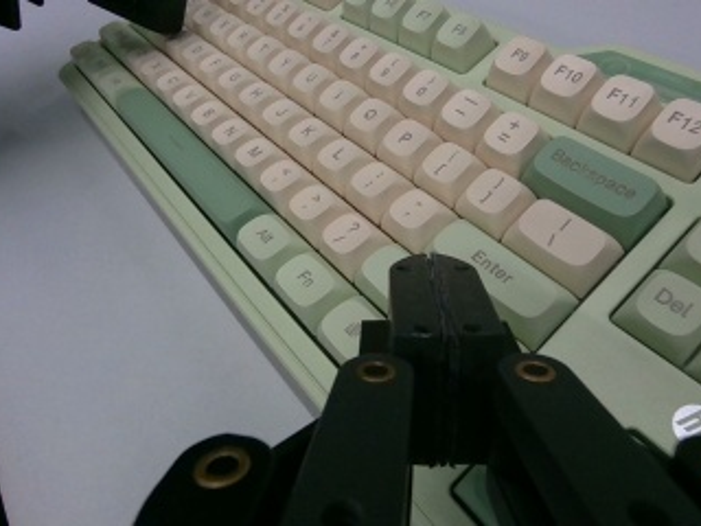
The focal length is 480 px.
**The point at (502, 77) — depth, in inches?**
6.1 in

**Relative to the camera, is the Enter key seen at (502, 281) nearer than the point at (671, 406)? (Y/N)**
N

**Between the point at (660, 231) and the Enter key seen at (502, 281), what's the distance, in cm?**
4.4 cm

